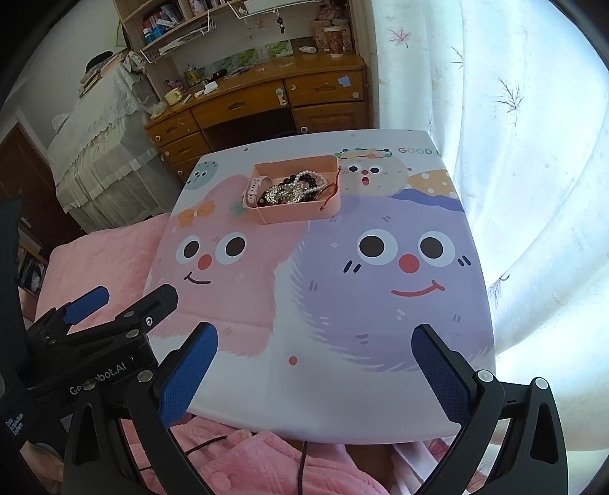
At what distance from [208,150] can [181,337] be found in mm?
1126

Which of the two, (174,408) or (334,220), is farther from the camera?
(334,220)

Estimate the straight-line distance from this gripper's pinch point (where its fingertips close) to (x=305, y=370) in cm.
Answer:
20.9

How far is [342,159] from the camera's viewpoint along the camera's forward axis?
48.8 cm

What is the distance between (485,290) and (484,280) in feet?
0.059

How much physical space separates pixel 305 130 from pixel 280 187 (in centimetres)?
74.8

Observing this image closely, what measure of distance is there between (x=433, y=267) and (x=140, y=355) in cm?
37.3

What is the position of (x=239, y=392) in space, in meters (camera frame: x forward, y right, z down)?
(0.300, -0.114, 0.196)

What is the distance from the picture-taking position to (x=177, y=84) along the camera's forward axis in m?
0.973

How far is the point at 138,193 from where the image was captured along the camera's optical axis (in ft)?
4.027

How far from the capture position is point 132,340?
0.245 ft

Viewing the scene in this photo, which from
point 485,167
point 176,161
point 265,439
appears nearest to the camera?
point 265,439

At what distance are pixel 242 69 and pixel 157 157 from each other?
0.753m

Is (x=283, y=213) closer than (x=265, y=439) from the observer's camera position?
No

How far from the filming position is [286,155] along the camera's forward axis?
20.93 inches

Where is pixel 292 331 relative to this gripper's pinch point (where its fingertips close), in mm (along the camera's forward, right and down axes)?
(204, -35, 65)

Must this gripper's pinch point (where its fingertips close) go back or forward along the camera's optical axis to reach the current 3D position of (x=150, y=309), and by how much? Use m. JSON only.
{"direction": "back", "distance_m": 0.019}

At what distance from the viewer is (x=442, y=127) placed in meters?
0.392

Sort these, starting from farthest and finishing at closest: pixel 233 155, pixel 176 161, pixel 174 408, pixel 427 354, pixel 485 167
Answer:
pixel 176 161 > pixel 233 155 > pixel 485 167 > pixel 427 354 > pixel 174 408

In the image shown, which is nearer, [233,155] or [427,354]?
[427,354]

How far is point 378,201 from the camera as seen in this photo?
1.362 feet

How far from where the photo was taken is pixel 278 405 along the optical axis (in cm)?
28.4

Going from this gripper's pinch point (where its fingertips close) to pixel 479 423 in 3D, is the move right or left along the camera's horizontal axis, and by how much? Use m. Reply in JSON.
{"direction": "right", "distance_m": 0.048}

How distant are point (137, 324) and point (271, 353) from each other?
0.255m

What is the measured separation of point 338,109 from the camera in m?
0.897

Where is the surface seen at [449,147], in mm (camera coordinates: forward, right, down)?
(392, 284, -243)

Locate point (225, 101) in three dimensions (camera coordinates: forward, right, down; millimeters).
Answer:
(849, -420, -750)
